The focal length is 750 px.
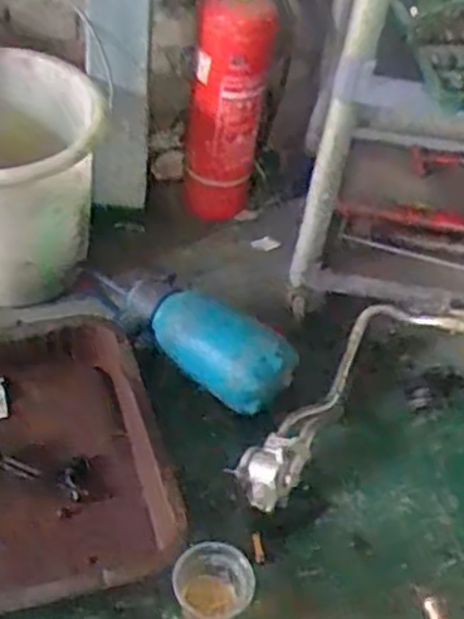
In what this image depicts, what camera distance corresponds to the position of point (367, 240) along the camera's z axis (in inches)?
47.35

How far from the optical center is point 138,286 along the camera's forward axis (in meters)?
1.120

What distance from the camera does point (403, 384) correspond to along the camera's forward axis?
1162mm

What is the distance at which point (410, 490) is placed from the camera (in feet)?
3.508

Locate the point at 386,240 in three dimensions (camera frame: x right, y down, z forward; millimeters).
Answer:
(244, -107, 1215)

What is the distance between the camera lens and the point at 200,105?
50.00 inches

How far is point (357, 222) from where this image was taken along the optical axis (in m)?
1.197

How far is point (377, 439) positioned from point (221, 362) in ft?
0.870

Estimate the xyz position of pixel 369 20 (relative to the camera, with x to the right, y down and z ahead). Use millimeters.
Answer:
(173, -366, 1002)

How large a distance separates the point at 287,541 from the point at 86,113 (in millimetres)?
670

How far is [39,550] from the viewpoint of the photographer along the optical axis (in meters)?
0.948

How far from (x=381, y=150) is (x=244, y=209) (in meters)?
0.271

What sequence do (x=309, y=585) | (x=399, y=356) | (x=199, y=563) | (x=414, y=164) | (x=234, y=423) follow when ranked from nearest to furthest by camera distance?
1. (x=199, y=563)
2. (x=309, y=585)
3. (x=234, y=423)
4. (x=399, y=356)
5. (x=414, y=164)

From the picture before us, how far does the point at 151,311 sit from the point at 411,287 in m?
0.410

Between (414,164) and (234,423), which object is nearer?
(234,423)

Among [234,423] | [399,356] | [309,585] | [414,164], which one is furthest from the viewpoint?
[414,164]

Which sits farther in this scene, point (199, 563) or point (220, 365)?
point (220, 365)

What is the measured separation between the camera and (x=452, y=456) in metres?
1.112

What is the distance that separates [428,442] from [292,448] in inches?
9.39

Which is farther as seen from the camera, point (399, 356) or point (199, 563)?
point (399, 356)

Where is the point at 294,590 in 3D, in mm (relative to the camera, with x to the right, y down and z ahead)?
(82, 365, 954)

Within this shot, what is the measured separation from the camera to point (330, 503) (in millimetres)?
1040

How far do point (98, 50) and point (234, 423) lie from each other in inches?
21.77
